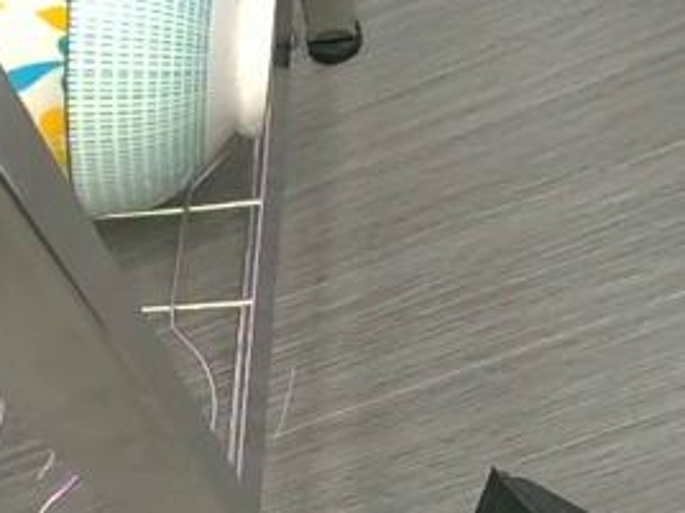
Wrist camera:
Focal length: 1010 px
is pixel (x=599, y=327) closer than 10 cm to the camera Nope.
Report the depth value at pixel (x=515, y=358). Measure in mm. 356 mm or so.
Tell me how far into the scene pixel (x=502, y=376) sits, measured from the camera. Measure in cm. The depth is 35.3 cm.
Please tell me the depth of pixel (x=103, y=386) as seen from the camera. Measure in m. Around 0.125 m.
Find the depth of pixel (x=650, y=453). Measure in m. Its depth is about 0.333 m.
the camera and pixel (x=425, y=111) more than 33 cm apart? Yep.
